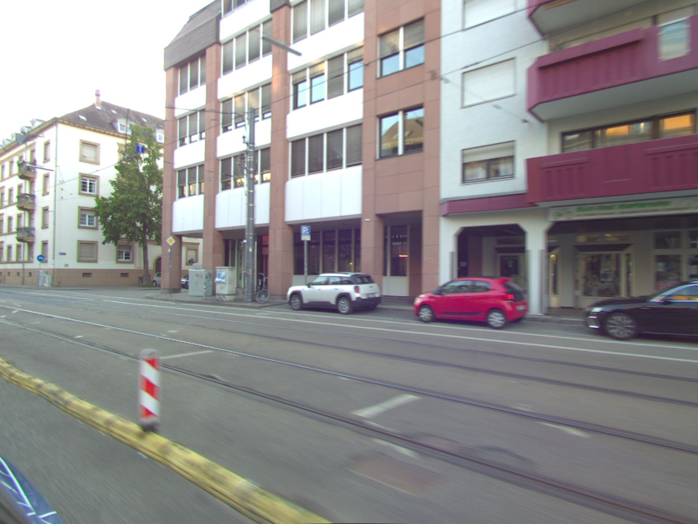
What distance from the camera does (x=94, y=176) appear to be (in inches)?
1702

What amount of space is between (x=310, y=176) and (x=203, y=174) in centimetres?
933

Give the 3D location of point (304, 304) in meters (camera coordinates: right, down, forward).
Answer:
(-1.77, 1.64, 17.37)

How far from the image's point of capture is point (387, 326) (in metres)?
13.1

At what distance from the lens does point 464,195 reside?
1559 cm

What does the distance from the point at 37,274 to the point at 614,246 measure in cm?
4933

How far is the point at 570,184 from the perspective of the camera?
39.9 ft

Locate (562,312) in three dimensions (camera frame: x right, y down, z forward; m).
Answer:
(8.17, 1.88, 16.52)

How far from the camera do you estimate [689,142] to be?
10.3 m

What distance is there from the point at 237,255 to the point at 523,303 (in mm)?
23836

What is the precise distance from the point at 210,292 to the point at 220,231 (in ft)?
11.3

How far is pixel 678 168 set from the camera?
34.7ft

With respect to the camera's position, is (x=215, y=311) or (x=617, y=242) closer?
(x=617, y=242)

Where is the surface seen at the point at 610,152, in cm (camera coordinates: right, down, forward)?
(699, -284, 1148)

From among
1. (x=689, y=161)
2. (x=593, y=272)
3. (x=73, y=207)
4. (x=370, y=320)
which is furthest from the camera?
(x=73, y=207)

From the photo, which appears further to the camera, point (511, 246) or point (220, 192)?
point (220, 192)

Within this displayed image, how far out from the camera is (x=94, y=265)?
142 feet

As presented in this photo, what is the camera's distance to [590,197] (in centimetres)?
1190

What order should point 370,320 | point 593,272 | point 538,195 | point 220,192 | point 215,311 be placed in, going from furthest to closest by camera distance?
point 220,192, point 215,311, point 593,272, point 370,320, point 538,195

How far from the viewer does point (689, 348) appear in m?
9.42

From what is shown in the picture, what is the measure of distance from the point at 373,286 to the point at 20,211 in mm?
45670

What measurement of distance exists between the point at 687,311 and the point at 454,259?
7.36 meters
